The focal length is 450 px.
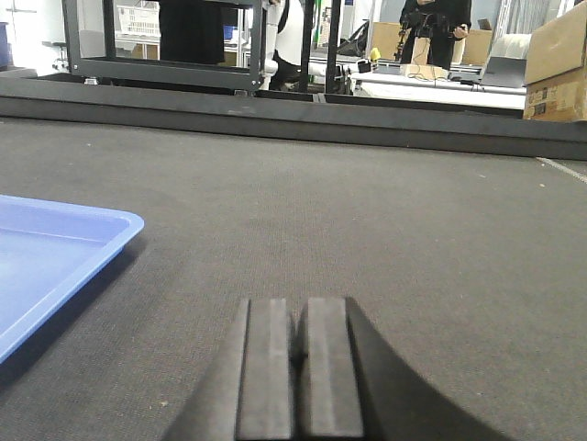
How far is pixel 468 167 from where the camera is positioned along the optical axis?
2.814 feet

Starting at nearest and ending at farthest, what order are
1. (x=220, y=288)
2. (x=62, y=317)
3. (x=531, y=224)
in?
(x=62, y=317) < (x=220, y=288) < (x=531, y=224)

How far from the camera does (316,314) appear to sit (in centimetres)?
10.3

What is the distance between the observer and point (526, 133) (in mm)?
954

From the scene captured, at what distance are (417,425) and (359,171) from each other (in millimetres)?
733

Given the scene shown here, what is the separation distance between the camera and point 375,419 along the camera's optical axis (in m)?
0.069

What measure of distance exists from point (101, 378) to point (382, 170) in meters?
0.601

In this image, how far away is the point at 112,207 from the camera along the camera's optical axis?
56.8 centimetres

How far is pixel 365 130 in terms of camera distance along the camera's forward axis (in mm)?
945

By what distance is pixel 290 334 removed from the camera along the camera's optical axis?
0.314 ft

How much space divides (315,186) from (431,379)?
403 mm

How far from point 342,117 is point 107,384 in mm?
742

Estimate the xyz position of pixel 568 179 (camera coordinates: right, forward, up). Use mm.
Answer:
(490, 816, 46)

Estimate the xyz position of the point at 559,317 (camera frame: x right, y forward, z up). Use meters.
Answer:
(0.237, 0.408, -0.100)

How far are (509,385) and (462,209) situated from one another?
0.356 m

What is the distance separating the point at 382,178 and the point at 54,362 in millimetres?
564

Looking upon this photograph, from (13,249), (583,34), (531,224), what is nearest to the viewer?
(13,249)

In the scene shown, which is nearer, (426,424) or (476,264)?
(426,424)

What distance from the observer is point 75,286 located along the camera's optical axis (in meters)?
0.349

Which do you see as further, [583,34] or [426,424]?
[583,34]

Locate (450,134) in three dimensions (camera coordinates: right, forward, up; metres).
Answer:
(0.329, 0.952, 0.148)

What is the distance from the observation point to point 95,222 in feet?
1.537

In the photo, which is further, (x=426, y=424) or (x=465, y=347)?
(x=465, y=347)
